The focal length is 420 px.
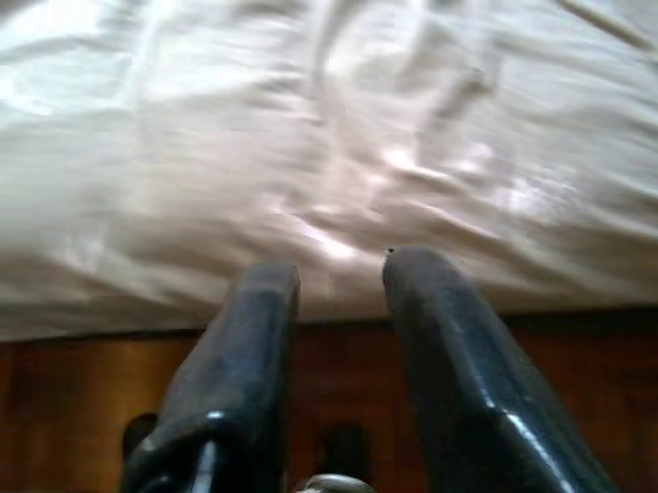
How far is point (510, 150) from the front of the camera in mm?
323

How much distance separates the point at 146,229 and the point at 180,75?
0.412 feet

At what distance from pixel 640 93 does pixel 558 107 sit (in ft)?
0.221

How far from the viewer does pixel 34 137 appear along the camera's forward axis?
1.034 ft

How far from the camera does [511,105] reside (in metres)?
0.330

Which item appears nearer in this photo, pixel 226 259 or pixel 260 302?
pixel 260 302

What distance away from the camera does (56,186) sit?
31.1 cm

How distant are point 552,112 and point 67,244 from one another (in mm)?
396

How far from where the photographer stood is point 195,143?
0.317 m

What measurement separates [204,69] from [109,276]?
0.596ft

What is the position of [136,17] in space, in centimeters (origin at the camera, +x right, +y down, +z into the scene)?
(-15.3, -18.4, 33.7)

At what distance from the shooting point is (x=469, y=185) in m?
0.318

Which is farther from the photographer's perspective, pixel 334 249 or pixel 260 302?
pixel 334 249

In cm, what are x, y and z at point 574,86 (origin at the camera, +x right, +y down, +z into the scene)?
(20.3, -12.7, 33.4)

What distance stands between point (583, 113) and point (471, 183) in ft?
0.369

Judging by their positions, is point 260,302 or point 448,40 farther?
point 448,40

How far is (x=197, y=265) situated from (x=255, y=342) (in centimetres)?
27.8

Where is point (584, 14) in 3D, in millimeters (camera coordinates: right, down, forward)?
(220, -193, 348)

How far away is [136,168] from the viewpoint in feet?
1.023

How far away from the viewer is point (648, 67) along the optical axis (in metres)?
0.336

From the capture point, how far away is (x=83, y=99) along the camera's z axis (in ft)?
1.056
